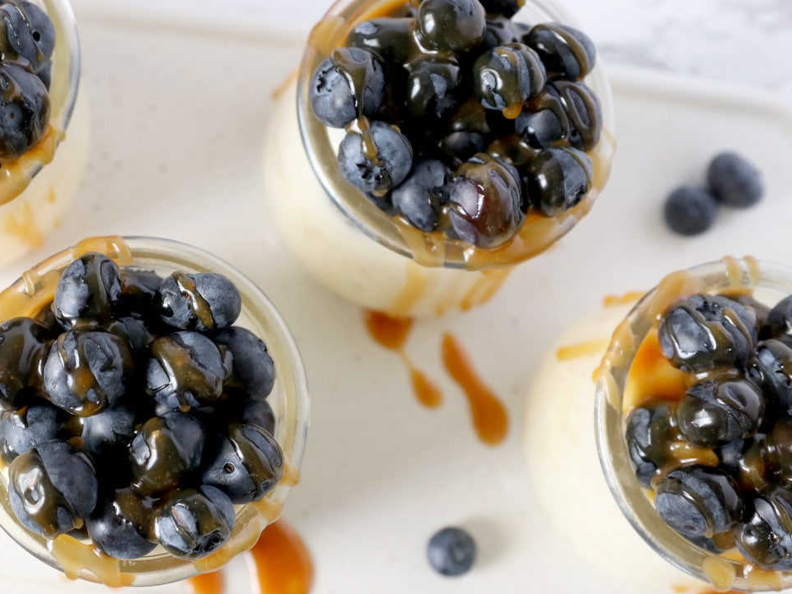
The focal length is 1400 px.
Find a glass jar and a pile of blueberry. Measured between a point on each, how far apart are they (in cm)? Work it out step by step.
Glass jar: pixel (365, 228), depth ≈ 29.9 cm
Pile of blueberry: pixel (133, 411), depth ≈ 26.9 cm
Gap across the image ≈ 5.9 cm
Depth gap = 29.9 - 26.9 = 3.0 cm
Straight-line distance = √(gap across the image² + depth gap²) = √(5.9² + 3.0²) = 6.6 cm
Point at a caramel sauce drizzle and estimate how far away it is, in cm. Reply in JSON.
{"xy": [476, 394], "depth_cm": 34.5}
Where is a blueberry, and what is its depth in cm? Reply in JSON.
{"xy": [1, 111], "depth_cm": 27.6}
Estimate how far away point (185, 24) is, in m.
0.347
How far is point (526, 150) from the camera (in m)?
0.292
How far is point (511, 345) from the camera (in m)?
0.348
